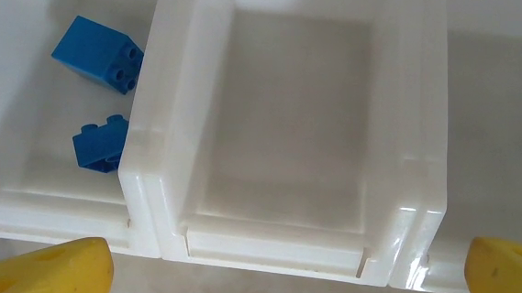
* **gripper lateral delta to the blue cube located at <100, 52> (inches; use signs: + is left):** 4.6
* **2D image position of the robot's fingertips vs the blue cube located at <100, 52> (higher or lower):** lower
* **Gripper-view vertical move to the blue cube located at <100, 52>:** up
